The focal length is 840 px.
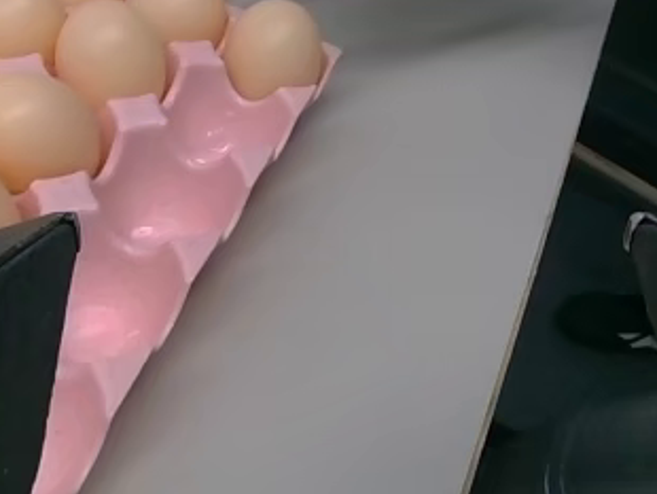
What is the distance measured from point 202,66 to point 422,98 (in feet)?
0.361

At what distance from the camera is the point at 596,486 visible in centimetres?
48.2

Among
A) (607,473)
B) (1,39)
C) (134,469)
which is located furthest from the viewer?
(607,473)

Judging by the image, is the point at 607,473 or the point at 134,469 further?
the point at 607,473

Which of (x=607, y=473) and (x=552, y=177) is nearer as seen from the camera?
(x=552, y=177)

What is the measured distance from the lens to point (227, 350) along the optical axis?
10.17 inches

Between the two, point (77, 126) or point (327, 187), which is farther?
point (327, 187)

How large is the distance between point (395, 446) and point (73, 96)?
144 mm

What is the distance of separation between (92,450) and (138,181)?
9.6cm

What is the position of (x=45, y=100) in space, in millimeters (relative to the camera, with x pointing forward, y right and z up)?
(246, -86, 44)

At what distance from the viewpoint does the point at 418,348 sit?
0.900 ft

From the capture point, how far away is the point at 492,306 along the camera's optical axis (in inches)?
11.57

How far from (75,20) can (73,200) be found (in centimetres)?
7.8

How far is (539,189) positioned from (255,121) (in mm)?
121

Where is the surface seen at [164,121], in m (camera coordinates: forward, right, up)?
(0.267, -0.053, 0.041)

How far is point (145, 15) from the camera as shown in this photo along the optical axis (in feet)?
1.012

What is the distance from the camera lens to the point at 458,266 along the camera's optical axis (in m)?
0.304

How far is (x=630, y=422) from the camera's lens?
1.564 feet

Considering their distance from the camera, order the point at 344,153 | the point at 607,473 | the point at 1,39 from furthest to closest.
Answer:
the point at 607,473 → the point at 344,153 → the point at 1,39

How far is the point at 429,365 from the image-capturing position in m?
0.271

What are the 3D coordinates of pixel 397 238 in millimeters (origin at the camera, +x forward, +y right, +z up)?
(307, 25, 3)

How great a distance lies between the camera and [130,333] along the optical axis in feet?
0.762

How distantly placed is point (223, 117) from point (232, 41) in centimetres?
3.1
